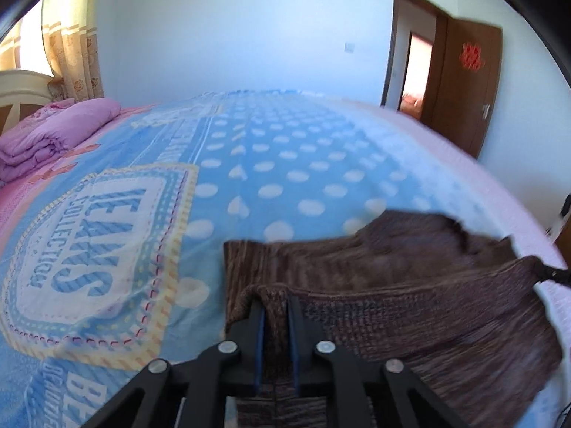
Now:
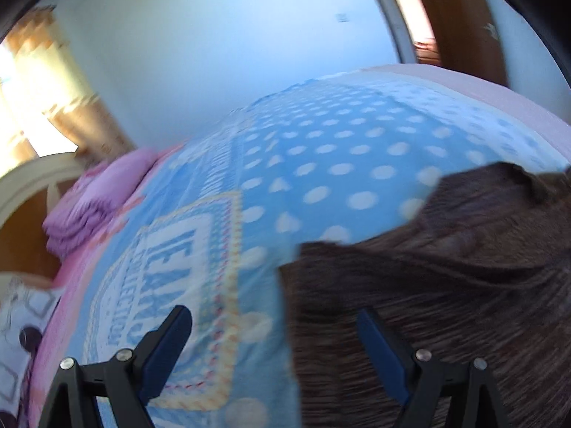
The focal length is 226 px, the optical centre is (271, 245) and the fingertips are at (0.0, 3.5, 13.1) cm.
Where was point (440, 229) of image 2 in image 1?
[377, 249]
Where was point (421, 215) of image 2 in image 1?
[362, 234]
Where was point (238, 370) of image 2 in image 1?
[170, 332]
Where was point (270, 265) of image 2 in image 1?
[215, 239]
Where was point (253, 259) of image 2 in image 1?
[199, 230]
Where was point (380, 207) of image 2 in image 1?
[325, 218]
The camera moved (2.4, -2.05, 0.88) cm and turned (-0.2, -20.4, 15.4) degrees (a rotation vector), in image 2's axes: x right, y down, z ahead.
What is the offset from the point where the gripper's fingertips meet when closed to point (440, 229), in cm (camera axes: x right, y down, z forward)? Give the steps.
Match in image 1: (377, 249)
Lens distortion: too large to triangulate
Depth by eye ≈ 14.8 cm
Right of the camera ≈ 14.0 cm
Down from the camera ≈ -1.4 cm
From the fingertips = (right, down, depth) - fingertips = (14.0, -1.4, 14.8) - (0.0, 3.5, 13.1) = (14.0, -4.9, 1.7) cm
Is that point where the fingertips would close? no
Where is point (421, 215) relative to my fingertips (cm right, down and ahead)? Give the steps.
Match in image 1: (362, 234)
Lens distortion: too large to triangulate
Depth by eye ≈ 16.2 cm
Right of the camera ≈ 12.9 cm
Down from the camera ≈ -2.7 cm
From the fingertips = (right, down, depth) - fingertips = (12.9, -2.7, 16.2) - (0.0, 3.5, 13.1) = (12.9, -6.2, 3.1) cm
Is that point where the fingertips would close? no
